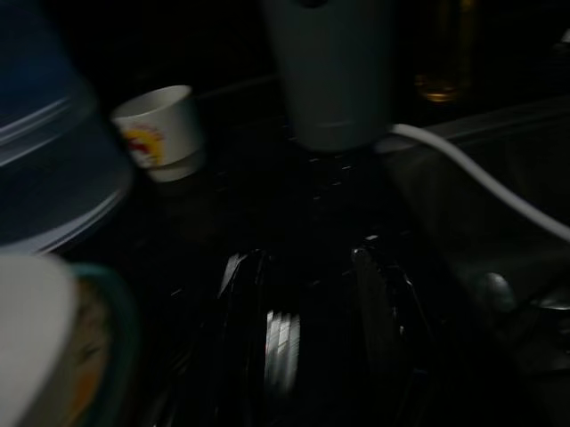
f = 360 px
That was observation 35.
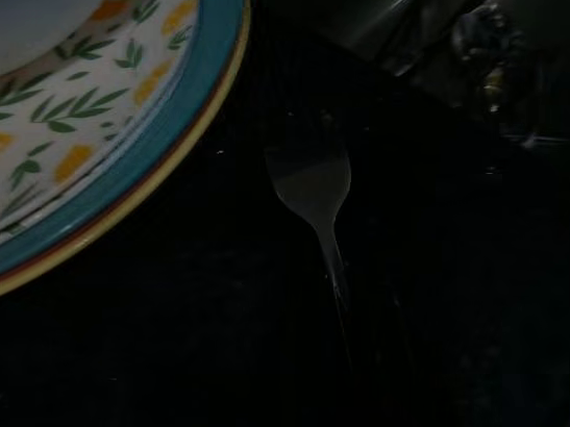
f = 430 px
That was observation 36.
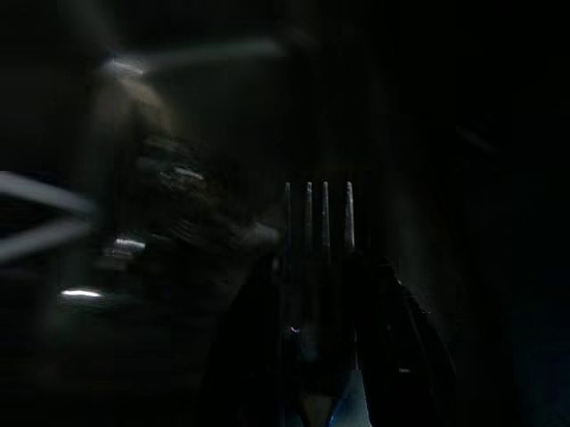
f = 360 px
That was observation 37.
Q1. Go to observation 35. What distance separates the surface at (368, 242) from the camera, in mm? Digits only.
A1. 262

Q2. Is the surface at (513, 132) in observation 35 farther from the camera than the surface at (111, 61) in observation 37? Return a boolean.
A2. false

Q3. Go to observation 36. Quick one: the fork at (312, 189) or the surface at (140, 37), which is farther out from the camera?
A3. surface at (140, 37)

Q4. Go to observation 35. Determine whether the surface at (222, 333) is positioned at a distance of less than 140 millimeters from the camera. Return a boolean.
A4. true

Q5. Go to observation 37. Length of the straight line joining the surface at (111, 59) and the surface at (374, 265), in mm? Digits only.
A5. 529

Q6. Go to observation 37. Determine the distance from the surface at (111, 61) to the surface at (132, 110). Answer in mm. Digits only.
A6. 71

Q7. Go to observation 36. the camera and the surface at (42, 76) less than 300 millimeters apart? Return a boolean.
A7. true

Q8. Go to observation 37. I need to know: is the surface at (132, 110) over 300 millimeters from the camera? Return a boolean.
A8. true

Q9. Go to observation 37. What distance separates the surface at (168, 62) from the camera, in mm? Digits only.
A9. 518

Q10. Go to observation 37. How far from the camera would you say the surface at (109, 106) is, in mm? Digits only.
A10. 494

